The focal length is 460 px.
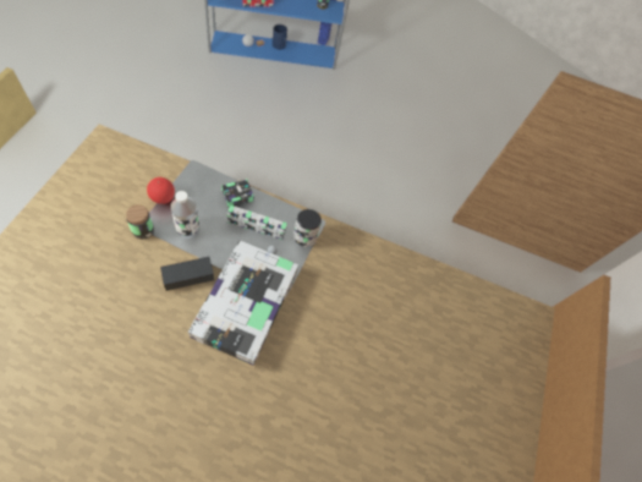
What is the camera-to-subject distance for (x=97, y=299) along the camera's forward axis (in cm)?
124.8

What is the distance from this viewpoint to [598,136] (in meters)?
1.673

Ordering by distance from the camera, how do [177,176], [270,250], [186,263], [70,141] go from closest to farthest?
[186,263]
[270,250]
[177,176]
[70,141]

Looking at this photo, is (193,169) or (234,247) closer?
(234,247)

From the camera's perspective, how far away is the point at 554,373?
1.296 m

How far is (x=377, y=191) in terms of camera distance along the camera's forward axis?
237.3 cm

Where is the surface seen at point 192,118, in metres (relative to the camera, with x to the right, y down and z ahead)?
(-0.689, -0.658, 2.438)

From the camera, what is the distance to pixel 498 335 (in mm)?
1371

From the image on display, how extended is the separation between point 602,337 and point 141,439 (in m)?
1.160

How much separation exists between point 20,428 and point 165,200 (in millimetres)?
695

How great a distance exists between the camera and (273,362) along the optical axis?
123.5 centimetres

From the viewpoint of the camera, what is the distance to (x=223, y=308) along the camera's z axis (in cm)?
122.8

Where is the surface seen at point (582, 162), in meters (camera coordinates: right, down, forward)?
(0.994, -0.300, 1.783)

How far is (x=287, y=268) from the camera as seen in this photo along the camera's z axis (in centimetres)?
131.5

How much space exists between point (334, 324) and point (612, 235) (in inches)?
56.66

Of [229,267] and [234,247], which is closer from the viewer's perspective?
[229,267]

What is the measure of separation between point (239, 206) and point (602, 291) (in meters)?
1.054

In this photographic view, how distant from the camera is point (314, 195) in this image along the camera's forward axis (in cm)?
230.6

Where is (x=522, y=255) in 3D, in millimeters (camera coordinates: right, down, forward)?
(997, 70, 2309)

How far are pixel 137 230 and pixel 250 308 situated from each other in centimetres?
40.1

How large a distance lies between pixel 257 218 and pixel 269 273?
19.2 centimetres

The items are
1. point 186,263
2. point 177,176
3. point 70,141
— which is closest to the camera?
point 186,263

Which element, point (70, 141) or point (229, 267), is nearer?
point (229, 267)
